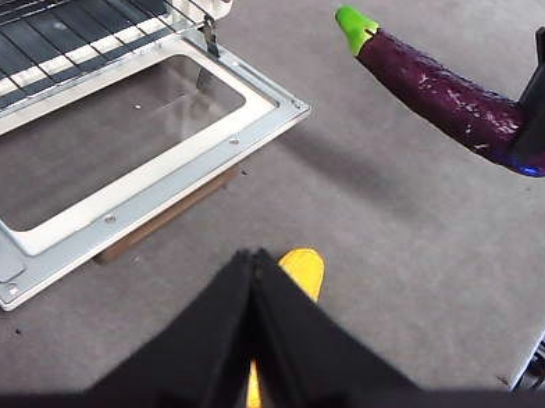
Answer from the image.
Horizontally in the photo, is the path from the green stem cap at pixel (355, 28) to the eggplant at pixel (442, 96) to the right or to the left? right
From what you can see on screen, is the green stem cap at pixel (355, 28) up or down from the eggplant at pixel (442, 96)? up
